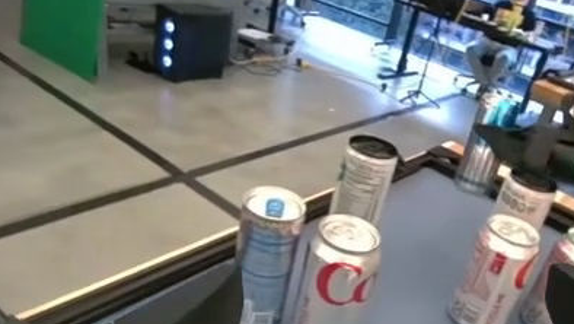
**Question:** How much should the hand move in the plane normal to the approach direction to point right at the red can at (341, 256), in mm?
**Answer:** left: 19, then down: 118

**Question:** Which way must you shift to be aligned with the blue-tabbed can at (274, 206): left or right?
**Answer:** left

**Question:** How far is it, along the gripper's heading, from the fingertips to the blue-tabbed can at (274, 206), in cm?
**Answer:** 27.8

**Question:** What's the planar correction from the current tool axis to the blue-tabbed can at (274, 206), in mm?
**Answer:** left: 76, then down: 83

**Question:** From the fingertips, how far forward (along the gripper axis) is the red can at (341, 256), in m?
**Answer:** 0.255

